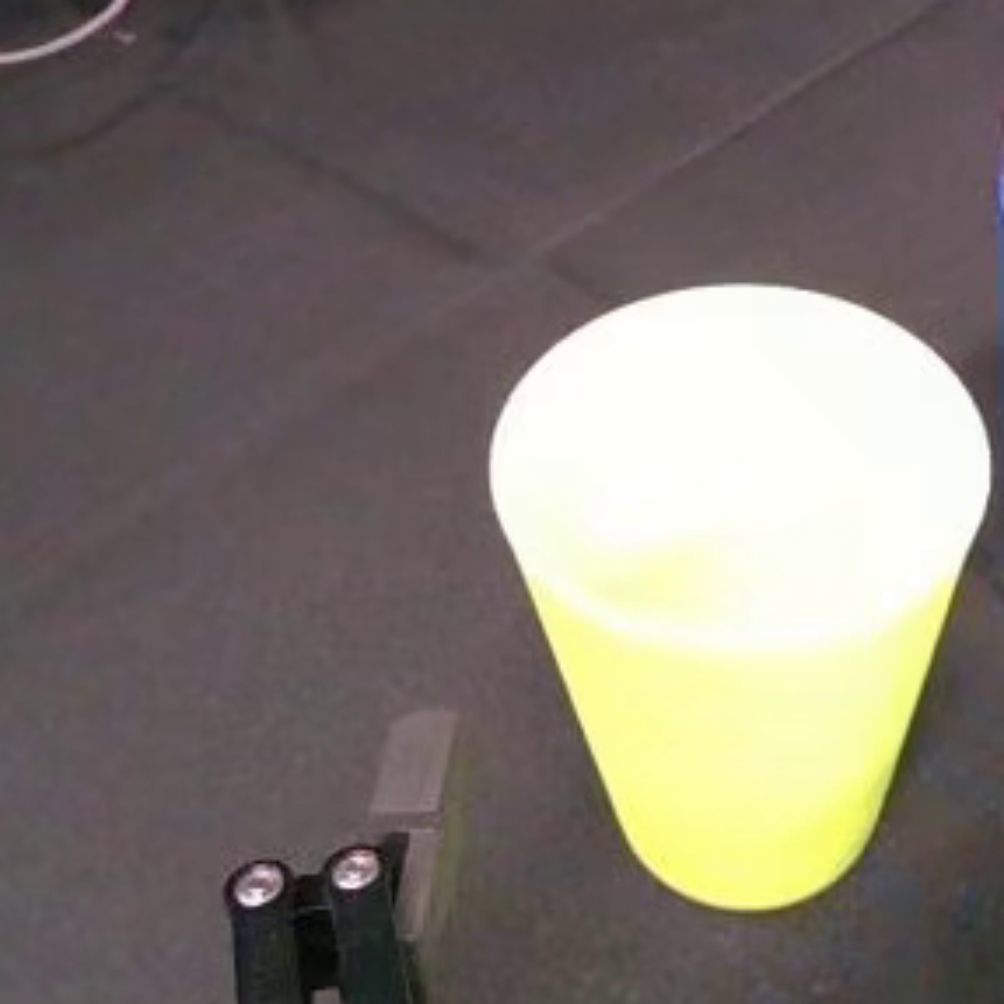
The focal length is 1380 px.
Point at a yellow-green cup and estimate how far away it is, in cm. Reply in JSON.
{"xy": [736, 470], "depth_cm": 21.0}
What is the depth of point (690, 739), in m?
0.170
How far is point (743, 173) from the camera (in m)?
0.368
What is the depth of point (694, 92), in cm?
40.0
